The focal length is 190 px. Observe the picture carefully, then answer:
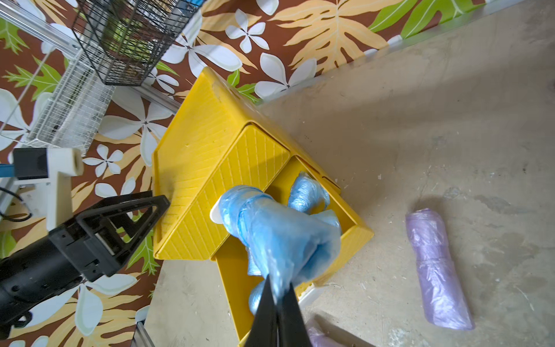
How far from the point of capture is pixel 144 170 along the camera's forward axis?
0.711m

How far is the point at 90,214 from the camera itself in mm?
198

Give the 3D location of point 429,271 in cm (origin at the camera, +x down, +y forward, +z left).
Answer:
(10.0, 21.1, -16.6)

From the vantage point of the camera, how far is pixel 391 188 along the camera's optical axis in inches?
11.44

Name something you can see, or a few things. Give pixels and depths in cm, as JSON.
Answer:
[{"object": "open drawer", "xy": [234, 270], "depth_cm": 28.9}]

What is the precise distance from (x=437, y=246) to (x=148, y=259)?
0.840 metres

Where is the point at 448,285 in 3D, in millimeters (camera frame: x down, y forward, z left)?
(106, 197, -175)

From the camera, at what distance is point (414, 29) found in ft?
1.165

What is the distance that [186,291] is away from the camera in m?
0.550

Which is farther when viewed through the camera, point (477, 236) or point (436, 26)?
point (436, 26)

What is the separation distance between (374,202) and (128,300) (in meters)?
0.828

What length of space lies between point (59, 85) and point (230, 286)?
695 millimetres

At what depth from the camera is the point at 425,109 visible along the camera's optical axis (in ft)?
0.964

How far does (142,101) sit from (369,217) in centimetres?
81.8

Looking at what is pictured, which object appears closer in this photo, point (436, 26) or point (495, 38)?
point (495, 38)

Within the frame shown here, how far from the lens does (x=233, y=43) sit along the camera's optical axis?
466mm

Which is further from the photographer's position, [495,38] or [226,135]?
[495,38]

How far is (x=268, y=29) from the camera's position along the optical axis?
415 millimetres
